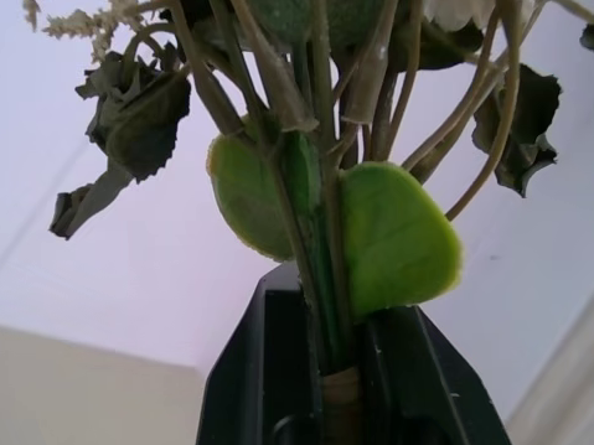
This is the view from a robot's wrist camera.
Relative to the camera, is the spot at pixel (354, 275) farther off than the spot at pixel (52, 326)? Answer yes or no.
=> no
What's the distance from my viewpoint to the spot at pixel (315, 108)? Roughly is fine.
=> around 3 inches
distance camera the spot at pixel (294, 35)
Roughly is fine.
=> around 3 inches
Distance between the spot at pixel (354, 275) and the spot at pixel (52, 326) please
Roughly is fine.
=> around 24 inches
